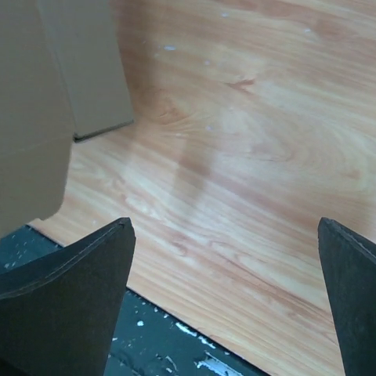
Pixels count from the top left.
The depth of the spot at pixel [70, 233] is 13.4in.
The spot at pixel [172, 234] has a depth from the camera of 11.6in.
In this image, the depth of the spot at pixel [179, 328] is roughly 11.5in.
